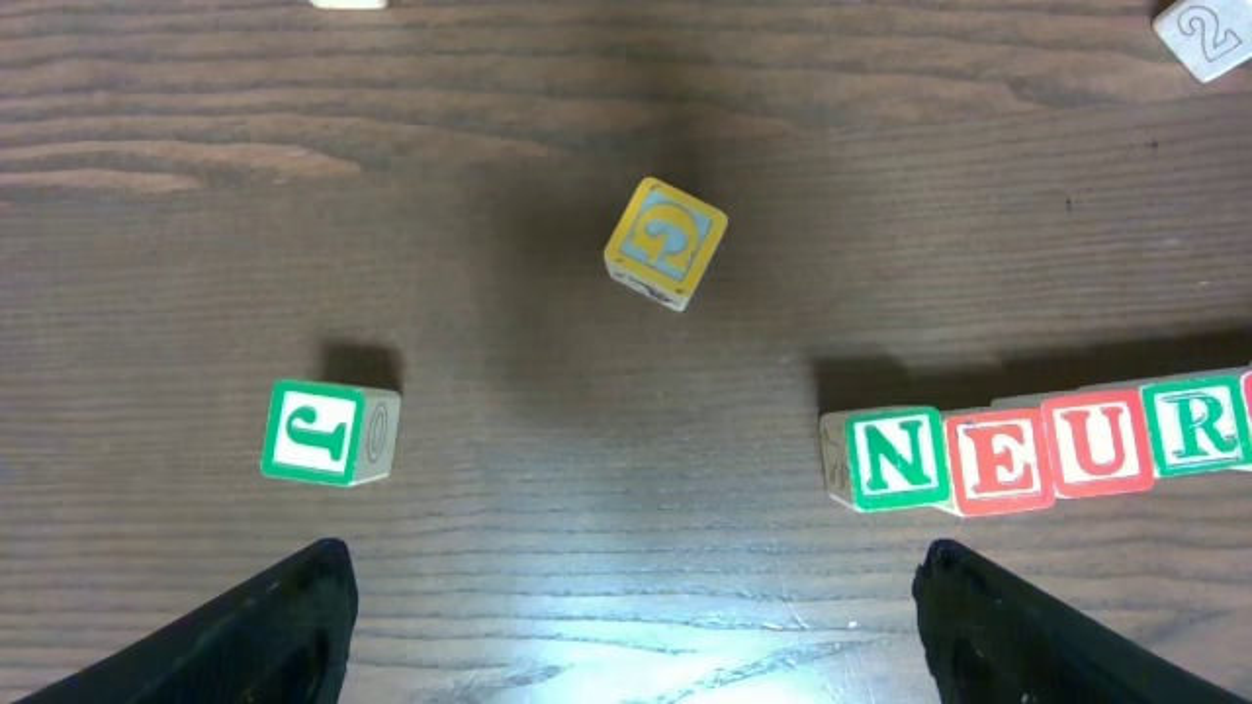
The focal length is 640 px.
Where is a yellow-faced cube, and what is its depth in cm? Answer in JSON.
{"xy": [668, 235], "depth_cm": 19.8}
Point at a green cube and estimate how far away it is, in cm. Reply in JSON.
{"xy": [1198, 411], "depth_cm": 18.9}
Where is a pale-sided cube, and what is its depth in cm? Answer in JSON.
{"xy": [333, 429], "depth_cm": 19.6}
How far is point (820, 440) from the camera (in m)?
0.221
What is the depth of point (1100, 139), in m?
0.227
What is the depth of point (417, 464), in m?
0.225
